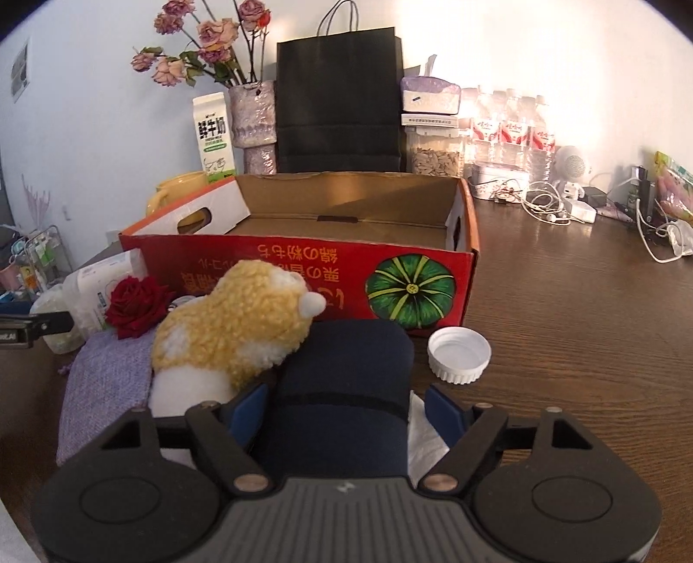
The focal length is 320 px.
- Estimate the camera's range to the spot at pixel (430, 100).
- 45.1cm or so.
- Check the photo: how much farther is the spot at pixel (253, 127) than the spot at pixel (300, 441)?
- 45.4cm behind.
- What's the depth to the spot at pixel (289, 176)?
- Maybe 41.6cm.
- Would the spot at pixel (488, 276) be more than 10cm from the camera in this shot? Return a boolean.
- True
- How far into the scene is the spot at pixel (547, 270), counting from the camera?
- 30.6cm, roughly.
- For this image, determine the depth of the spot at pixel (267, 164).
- Maybe 64.3cm.
